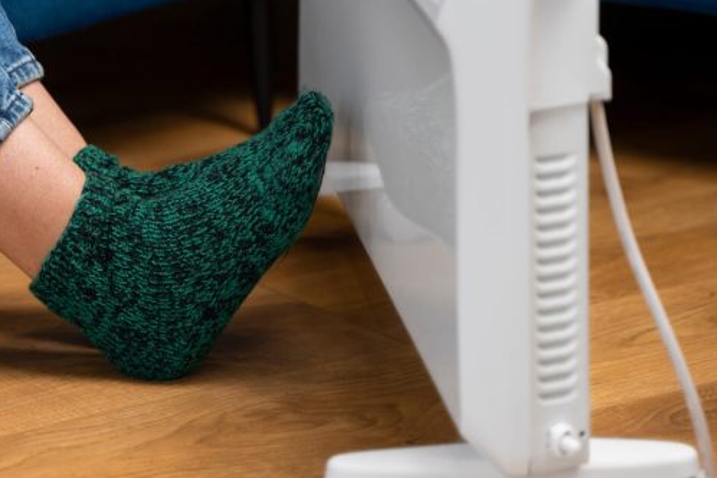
depth at the knitted sock cuff (cm): 175
the heater vent grille at (557, 278) camera range (cm): 147
depth to the green knitted sock at (183, 246) (cm): 174
the heater vent grille at (557, 278) long side (cm): 14
length estimate for the knitted sock cuff (cm): 12
